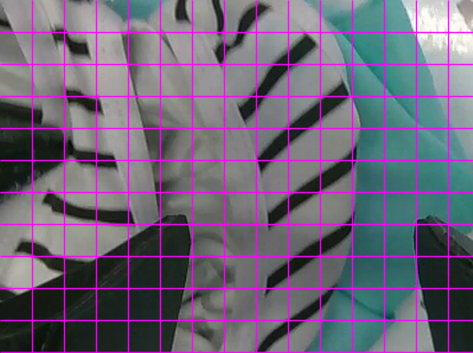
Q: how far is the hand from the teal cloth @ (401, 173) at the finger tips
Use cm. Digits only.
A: 4.3
